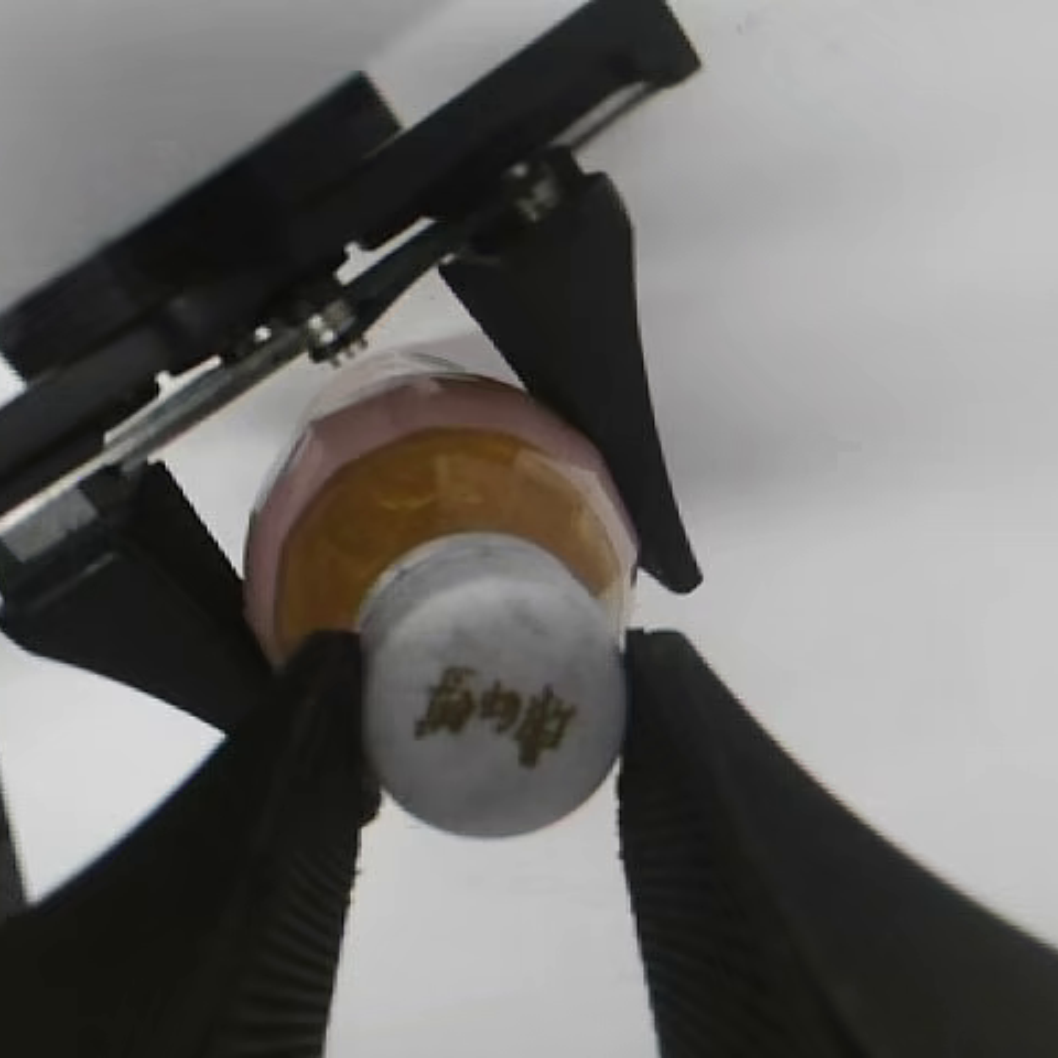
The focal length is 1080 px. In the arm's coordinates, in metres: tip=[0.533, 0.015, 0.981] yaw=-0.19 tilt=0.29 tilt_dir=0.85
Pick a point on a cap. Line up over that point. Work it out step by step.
Cap: pixel (490, 710)
Going straight down, the gripper lands at: (495, 716)
Gap right in the image ~ -0.002 m
Gap up in the image ~ 0.003 m
Image right, in the arm's axes = (cos(yaw), sin(yaw)) = (cos(-0.19), sin(-0.19)) = (0.982, -0.189)
Image up, in the arm's axes = (-sin(yaw), cos(yaw)) = (0.189, 0.982)
Move = gap right * image right + gap up * image up = -0.002 * (0.982, -0.189) + 0.003 * (0.189, 0.982) = (-0.001, 0.003) m
Target = tip + move = (0.533, 0.015) + (-0.001, 0.003) = (0.532, 0.018) m
Distance to move = sqrt((-0.001)**2 + 0.003**2) = 0.003 m
Lined up before the move (within 0.02 m)? 0.003 < 0.02, so yes
